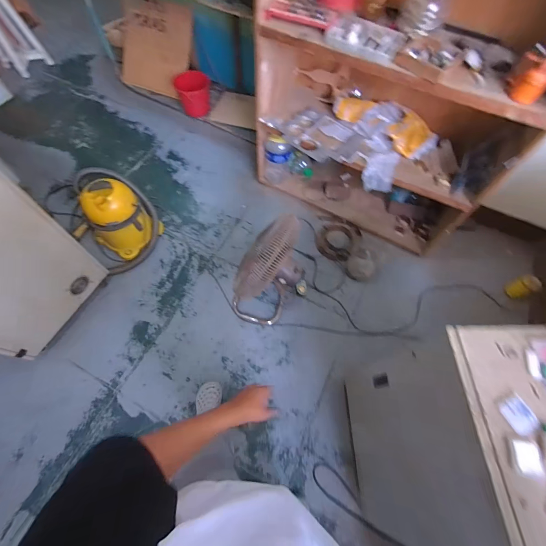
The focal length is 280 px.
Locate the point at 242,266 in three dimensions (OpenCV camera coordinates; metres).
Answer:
(-0.163, -0.032, 1.485)

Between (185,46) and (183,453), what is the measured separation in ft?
9.127

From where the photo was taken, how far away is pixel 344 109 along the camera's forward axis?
1535 mm

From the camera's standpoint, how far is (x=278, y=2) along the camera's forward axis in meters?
1.124

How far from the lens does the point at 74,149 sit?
220.4 cm

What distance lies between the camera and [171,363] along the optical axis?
4.872 ft

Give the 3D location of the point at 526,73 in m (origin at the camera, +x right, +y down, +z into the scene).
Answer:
(0.830, -0.653, 0.918)

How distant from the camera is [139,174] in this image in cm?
204.7

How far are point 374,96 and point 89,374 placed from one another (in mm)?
2122

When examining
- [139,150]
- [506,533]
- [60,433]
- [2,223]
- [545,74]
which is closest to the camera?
[506,533]

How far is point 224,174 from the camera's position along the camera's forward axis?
216.7 centimetres

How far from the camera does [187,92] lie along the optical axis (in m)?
2.208

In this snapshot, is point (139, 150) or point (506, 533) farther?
point (139, 150)

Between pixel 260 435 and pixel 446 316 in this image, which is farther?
pixel 446 316

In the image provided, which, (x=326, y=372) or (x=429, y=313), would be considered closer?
(x=326, y=372)

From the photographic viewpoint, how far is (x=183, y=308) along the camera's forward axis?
1.619 meters

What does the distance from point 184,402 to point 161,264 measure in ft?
2.617

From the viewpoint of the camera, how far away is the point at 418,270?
5.318 feet

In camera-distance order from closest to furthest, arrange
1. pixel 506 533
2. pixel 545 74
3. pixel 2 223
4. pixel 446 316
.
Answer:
pixel 506 533, pixel 545 74, pixel 2 223, pixel 446 316

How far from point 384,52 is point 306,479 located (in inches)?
70.76

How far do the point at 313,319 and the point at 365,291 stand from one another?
408mm

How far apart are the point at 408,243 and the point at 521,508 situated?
151.3 cm

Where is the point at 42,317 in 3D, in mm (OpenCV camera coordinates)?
(-1128, 218, 1372)
